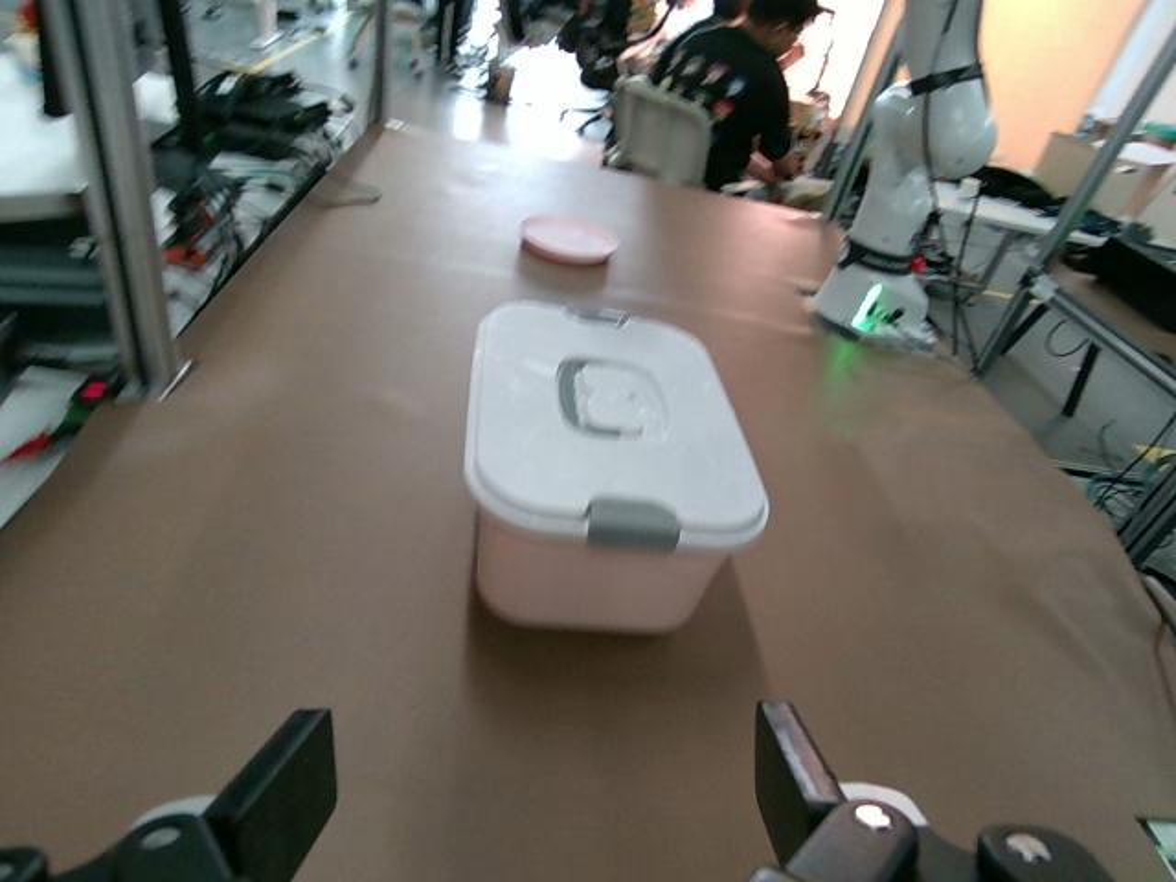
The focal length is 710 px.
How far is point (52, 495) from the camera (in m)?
0.603
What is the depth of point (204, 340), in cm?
83.4
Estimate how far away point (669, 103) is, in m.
2.288
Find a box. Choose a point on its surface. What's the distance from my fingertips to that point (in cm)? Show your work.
Where the fingertips would meet: at (549, 718), depth ≈ 16.4 cm
Box: at (614, 482), depth ≈ 51.9 cm
Ahead = object depth − fingertip depth = 51.9 − 16.4 = 35.5 cm
Right of the fingertips ≈ 2.6 cm
Down from the fingertips ≈ -3.8 cm
Straight-line distance = √(ahead² + right² + down²) = √(35.5² + 2.6² + (-3.8)²) = 35.8 cm
